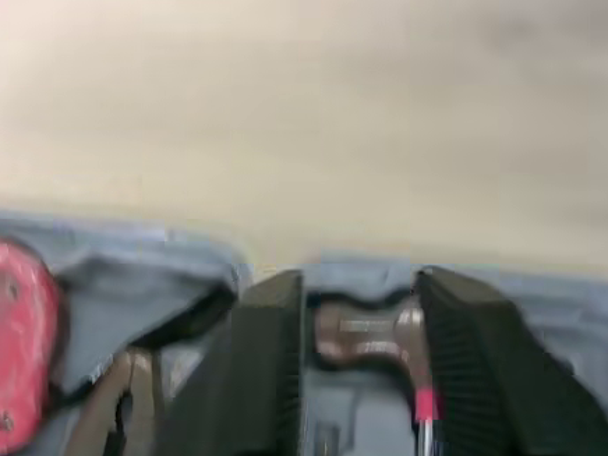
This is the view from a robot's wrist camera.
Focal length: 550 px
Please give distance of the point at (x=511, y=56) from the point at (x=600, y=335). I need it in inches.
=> ~4.5 in.
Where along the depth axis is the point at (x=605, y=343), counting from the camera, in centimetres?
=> ~16.7 cm.
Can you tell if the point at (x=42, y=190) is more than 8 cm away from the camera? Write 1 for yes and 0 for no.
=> 1
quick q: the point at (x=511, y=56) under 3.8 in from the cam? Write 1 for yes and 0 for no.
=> 0
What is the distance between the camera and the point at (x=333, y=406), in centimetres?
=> ~15.4 cm.
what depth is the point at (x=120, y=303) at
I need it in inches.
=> ~6.5 in.
